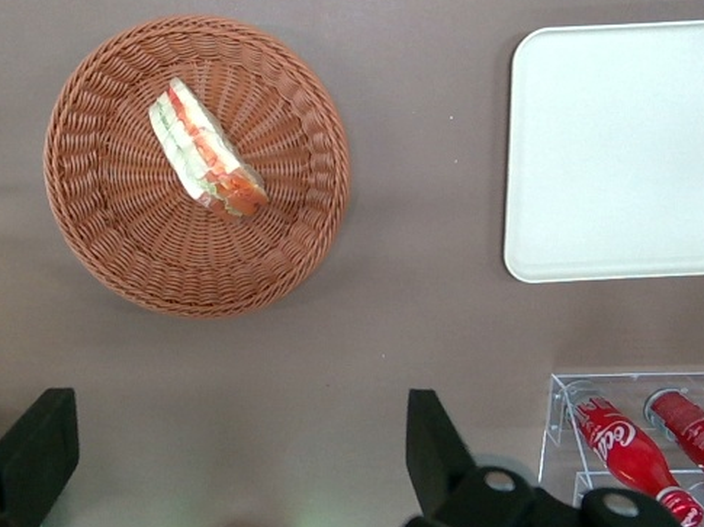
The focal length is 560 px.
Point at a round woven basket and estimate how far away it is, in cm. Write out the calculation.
Location: (96, 225)
Edge pixels: (44, 166), (349, 166)
Size in the image = 349 - 44 = 305 px
Actual size ~ 29.2 cm
Distance = focal length * actual size / size in the image = 560 * 29.2 / 305 = 53.6 cm
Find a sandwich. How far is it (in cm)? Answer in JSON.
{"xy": [203, 145], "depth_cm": 48.5}
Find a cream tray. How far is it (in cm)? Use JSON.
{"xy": [633, 153], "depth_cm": 58.6}
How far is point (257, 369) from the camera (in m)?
0.649
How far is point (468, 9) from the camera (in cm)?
55.4
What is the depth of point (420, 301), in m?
0.628
